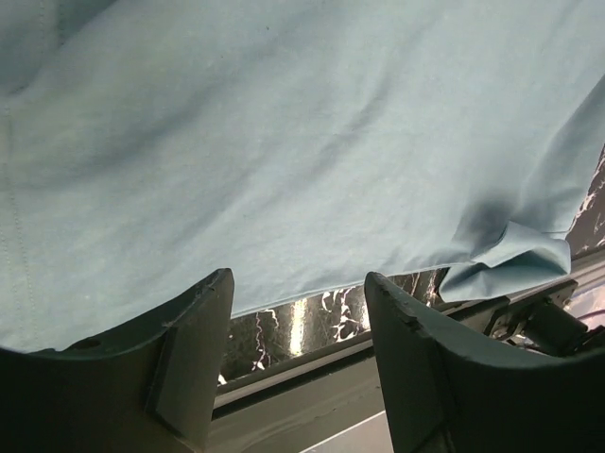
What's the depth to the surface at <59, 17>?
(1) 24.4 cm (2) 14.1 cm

2

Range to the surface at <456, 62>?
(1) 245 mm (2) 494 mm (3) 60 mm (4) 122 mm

1

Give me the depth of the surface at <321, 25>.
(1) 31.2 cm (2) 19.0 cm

2

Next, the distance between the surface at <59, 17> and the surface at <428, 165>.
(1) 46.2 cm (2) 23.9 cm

2

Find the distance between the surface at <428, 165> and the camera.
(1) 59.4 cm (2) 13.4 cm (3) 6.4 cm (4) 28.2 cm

4

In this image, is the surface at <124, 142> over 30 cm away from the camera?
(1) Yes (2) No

2

